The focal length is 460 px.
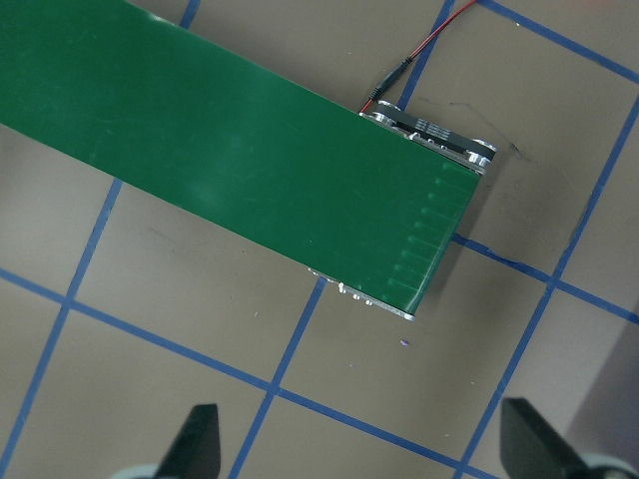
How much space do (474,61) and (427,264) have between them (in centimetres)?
22.9

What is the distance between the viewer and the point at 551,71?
19.51 inches

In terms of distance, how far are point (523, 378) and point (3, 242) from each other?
0.597 meters

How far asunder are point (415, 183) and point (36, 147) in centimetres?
39.9

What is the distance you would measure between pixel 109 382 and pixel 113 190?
215 mm

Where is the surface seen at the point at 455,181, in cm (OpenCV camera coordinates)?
(12.5, -5.5, 43.6)

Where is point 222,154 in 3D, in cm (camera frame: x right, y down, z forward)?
(-9.4, -7.9, 42.8)

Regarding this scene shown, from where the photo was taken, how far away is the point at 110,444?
52.3 centimetres

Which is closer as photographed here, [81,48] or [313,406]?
[81,48]

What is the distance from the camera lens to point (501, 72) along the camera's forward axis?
0.494 meters

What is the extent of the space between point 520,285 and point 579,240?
8.2 centimetres

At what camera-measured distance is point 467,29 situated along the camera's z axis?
0.489m

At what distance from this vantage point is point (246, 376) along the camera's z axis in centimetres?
52.0

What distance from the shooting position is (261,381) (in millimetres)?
520

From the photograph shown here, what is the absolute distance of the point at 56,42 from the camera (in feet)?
1.361

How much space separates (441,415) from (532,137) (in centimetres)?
32.8

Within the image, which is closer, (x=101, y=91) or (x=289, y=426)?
(x=101, y=91)

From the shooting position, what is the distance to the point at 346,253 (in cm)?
43.8

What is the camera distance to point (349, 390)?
524mm

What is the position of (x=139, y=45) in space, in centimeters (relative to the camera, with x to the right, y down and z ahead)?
(-16.7, -17.6, 41.8)
